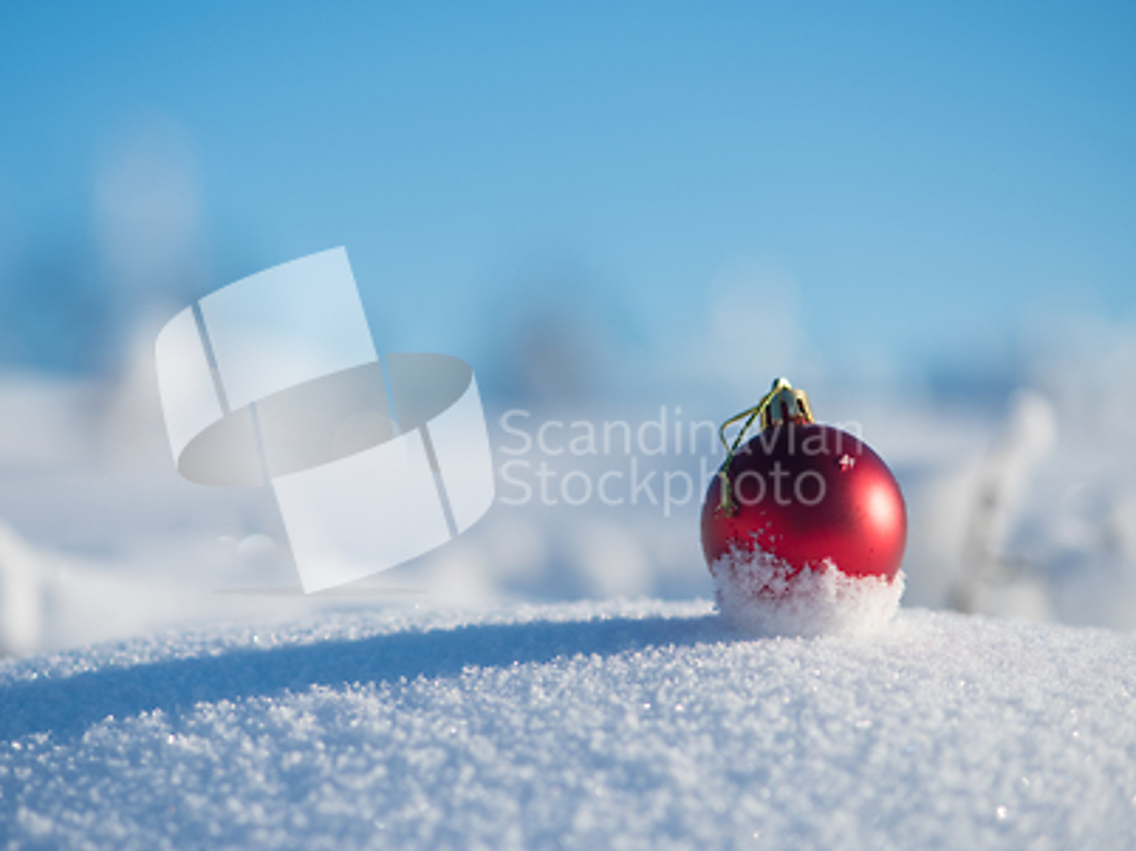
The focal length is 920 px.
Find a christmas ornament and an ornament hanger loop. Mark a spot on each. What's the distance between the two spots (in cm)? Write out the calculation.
Christmas ornament: pixel (803, 524), depth: about 25.3 cm
Ornament hanger loop: pixel (767, 417), depth: about 27.6 cm
Difference across the image: about 3.0 cm
Depth difference = 27.6 - 25.3 = 2.3 cm
Straight-line distance = sqrt(difference across the image^2 + depth difference^2) = sqrt(3.0^2 + 2.3^2) = 3.8 cm
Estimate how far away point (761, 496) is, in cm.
25.9
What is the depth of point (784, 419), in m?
0.270
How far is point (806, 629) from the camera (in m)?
0.263
